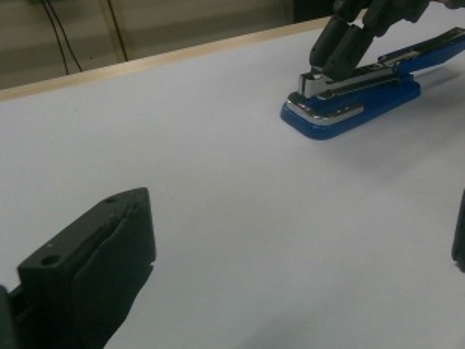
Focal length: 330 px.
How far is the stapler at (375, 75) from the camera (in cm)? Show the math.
Physical span ≈ 9.8 cm
Endpoints: (326, 24), (403, 104)
Span in pixels = √((403 - 326)² + (104 - 24)²) = 111 px
Distance from the camera = focal length · physical span / span in pixels = 330 · 9.8 / 111 = 29.1 cm
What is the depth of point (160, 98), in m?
0.312
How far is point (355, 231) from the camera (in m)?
0.184
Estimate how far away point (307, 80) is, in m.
0.248
